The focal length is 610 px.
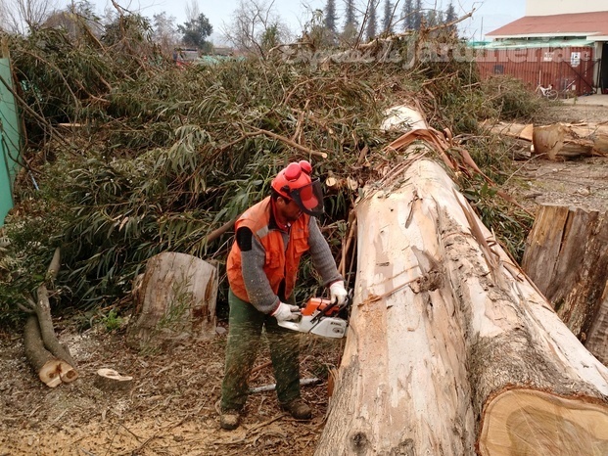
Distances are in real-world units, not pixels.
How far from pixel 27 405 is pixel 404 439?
252cm

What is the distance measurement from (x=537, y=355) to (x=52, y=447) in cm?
254

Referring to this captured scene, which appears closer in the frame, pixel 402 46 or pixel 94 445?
pixel 94 445

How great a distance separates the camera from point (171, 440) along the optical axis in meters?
3.27

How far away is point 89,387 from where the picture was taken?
12.3 feet

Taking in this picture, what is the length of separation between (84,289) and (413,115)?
12.4 ft

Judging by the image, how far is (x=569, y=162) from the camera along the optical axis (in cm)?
943

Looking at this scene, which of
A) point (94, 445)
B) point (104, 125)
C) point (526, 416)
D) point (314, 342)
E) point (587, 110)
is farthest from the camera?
point (587, 110)

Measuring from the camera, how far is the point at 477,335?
2.33 m

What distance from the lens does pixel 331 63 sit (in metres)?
8.03

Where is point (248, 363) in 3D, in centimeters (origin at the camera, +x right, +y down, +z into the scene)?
(-31, 76, 339)

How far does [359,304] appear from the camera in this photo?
305cm

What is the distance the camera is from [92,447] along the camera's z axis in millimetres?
3215

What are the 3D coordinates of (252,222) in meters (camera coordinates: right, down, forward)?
(-0.26, -0.03, 3.02)

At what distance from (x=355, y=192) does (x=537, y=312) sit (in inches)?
82.0

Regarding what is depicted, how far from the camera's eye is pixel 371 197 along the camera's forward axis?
14.1 feet

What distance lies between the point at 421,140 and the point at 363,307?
8.68ft

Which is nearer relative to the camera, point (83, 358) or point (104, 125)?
point (83, 358)

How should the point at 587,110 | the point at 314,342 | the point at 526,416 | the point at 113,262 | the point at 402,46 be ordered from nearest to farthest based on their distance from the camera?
the point at 526,416 → the point at 314,342 → the point at 113,262 → the point at 402,46 → the point at 587,110

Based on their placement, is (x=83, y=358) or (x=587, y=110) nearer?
(x=83, y=358)

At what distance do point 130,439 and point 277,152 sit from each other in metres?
2.64

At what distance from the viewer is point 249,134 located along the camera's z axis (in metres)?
4.98

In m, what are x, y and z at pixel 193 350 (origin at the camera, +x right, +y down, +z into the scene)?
(-0.77, 0.85, 4.21)
